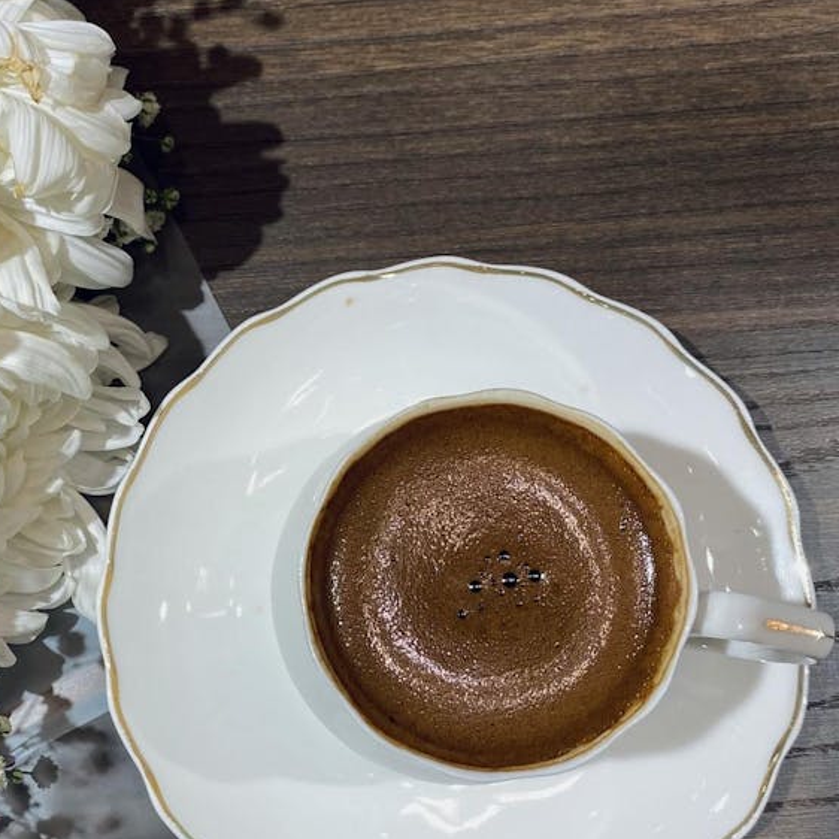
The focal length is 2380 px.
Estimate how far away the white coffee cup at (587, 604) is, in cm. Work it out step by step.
Opposite edges: (305, 625), (833, 625)
True size ≈ 8.6 cm
Size in pixels = 833 - 305 = 528 px
Distance from the camera = focal length · true size / size in pixels = 2380 · 8.6 / 528 = 38.8 cm
